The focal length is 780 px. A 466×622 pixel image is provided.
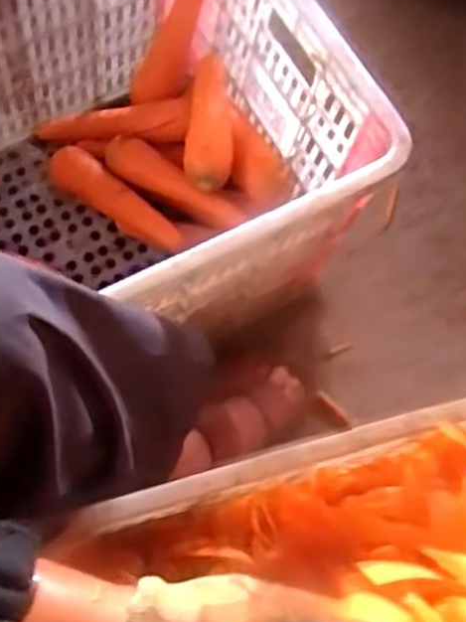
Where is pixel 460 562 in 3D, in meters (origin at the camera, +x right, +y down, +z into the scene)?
(0.156, 0.175, 0.572)

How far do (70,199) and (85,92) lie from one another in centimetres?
14.4

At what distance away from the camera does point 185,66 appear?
932 millimetres

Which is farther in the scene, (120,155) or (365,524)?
(120,155)

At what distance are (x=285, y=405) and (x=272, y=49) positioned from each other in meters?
0.379

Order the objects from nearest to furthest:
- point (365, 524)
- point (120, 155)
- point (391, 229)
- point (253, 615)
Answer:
point (253, 615), point (365, 524), point (120, 155), point (391, 229)

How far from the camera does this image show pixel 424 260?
0.976 m

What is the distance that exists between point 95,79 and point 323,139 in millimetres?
322

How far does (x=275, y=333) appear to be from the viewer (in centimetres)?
91.0

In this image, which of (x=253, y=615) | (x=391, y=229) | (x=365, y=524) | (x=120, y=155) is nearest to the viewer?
(x=253, y=615)

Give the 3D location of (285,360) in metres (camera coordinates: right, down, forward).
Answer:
(0.058, 0.056, 0.916)

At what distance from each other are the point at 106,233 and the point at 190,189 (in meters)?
0.123

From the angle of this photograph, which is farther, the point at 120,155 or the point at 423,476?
the point at 120,155

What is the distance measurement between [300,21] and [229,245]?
246mm

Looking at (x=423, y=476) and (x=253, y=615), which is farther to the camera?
(x=423, y=476)

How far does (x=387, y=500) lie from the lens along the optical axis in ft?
2.088

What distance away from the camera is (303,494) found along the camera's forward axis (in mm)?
625

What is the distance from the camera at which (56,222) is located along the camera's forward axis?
92.7 cm

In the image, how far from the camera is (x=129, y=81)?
955 millimetres

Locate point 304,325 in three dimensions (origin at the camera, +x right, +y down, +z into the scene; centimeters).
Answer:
(8.0, 1.6, 91.3)

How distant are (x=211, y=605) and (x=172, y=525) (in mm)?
235

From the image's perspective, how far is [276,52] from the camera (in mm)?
796

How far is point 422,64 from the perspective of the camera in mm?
1079
